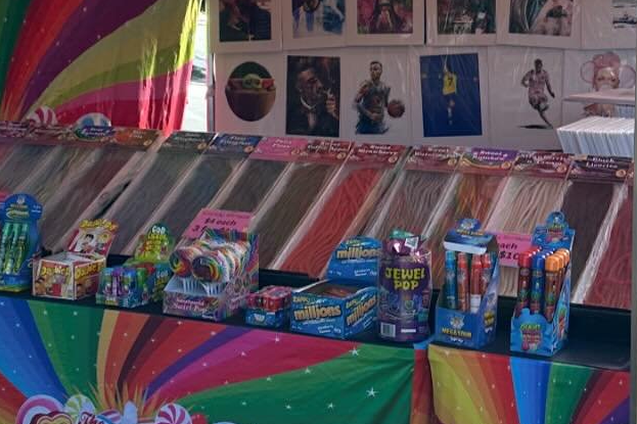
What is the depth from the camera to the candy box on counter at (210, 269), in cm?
338.5
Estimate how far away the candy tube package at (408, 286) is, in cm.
313.5
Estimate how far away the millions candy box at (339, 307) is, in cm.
322.3
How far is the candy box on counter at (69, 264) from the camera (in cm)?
359.4
